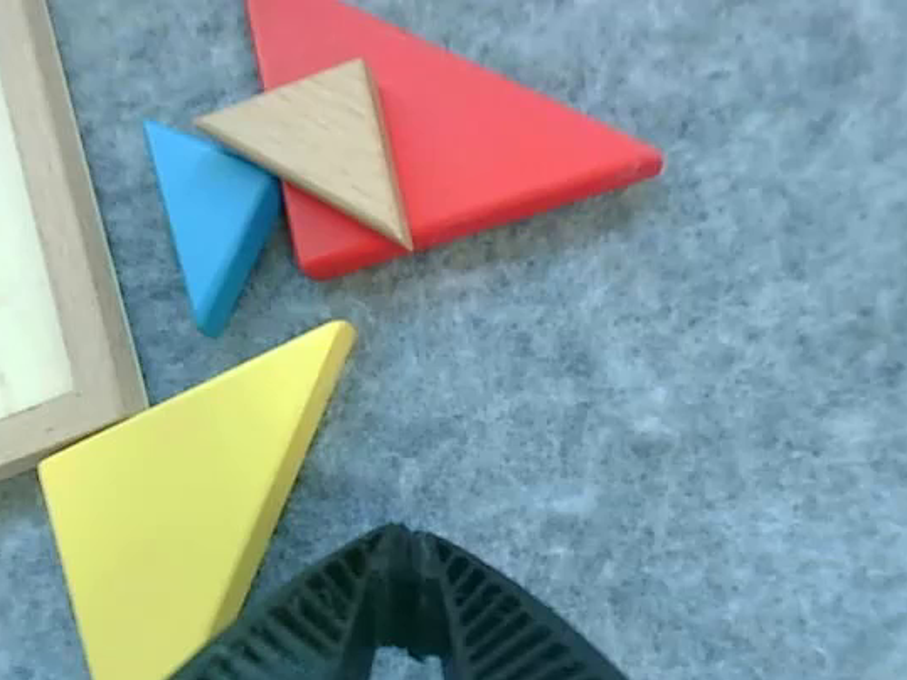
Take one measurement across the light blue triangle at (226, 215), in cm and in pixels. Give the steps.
Real size ≈ 2.2 cm
Endpoints: (171, 230), (280, 202)
Size in pixels = sqrt((280 - 171)^2 + (230 - 202)^2) = 113 px
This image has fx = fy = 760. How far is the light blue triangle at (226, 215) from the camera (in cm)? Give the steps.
Depth = focal length * real size / size in pixels = 760 * 2.2 / 113 = 14.8 cm
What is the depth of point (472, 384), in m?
0.143
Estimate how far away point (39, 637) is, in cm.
15.4
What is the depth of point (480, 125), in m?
0.141
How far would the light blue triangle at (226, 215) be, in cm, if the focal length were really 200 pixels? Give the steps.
Depth = focal length * real size / size in pixels = 200 * 2.2 / 113 = 3.9 cm
